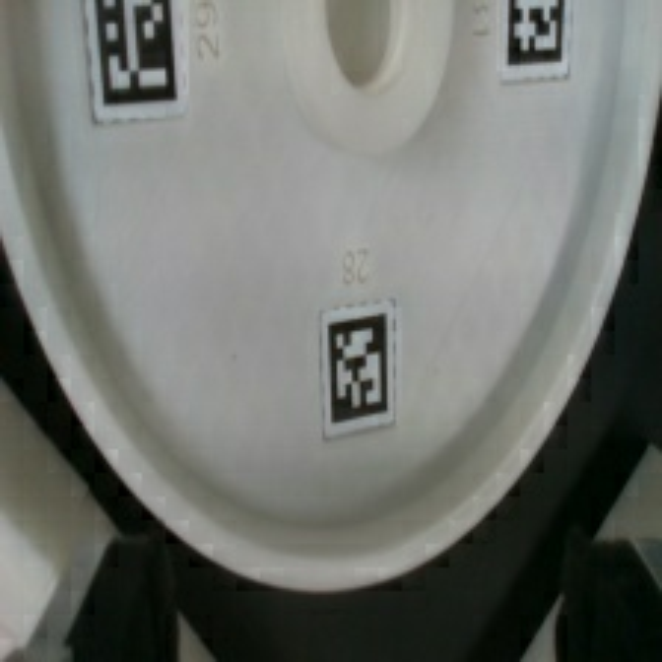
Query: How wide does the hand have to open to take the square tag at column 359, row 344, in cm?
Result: Approx. 2.4 centimetres
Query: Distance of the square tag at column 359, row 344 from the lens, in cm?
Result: Approx. 15.3 centimetres
